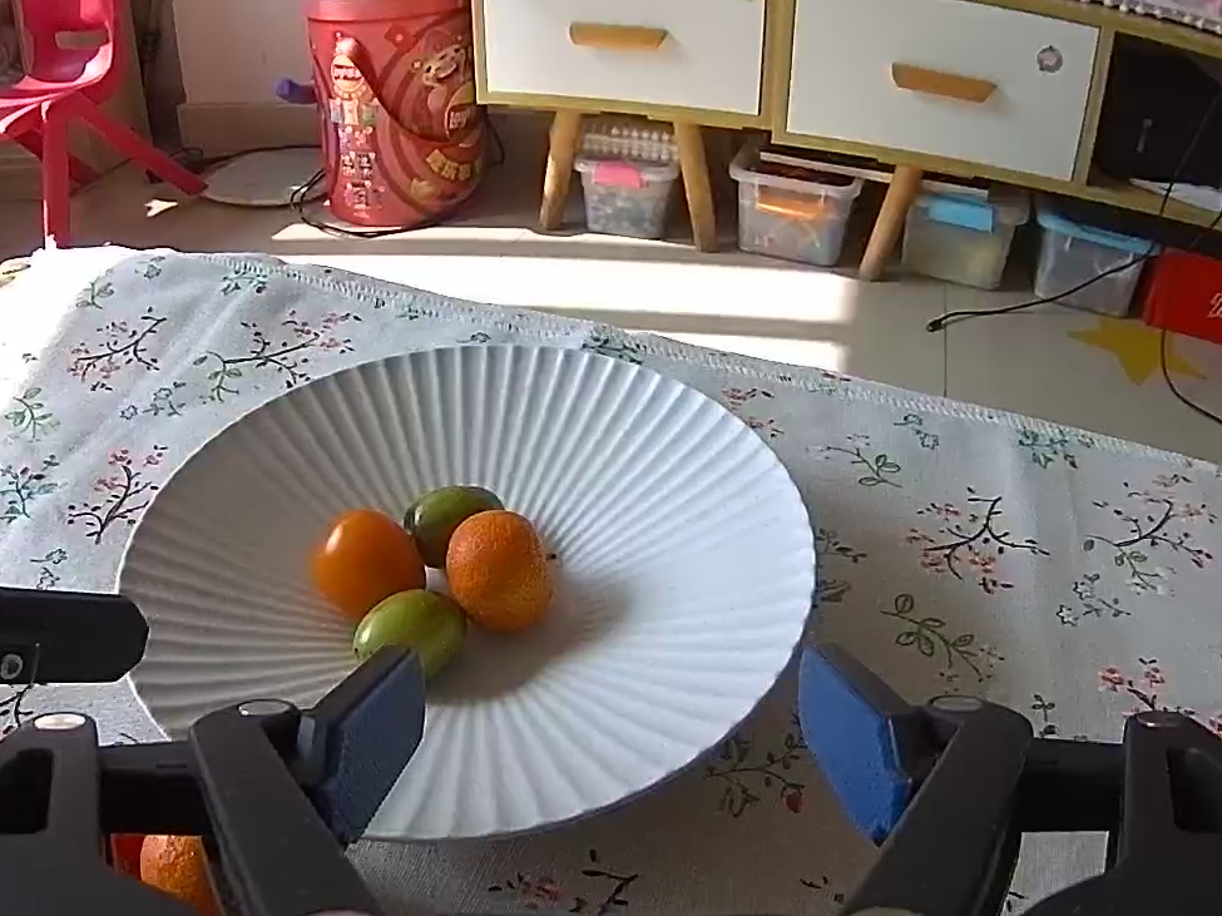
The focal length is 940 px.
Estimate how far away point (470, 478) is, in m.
0.330
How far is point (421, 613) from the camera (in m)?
0.261
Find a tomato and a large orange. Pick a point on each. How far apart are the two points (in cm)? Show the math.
Tomato: at (364, 564), depth ≈ 27.4 cm
Large orange: at (495, 564), depth ≈ 26.8 cm
Offset in the image plane ≈ 4.1 cm
Depth offset = 27.4 - 26.8 = 0.6 cm
Straight-line distance = sqrt(offset in the image plane^2 + depth offset^2) = sqrt(4.1^2 + 0.6^2) = 4.1 cm
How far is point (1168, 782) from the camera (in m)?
0.070
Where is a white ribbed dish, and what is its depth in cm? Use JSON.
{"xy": [677, 530], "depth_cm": 29.8}
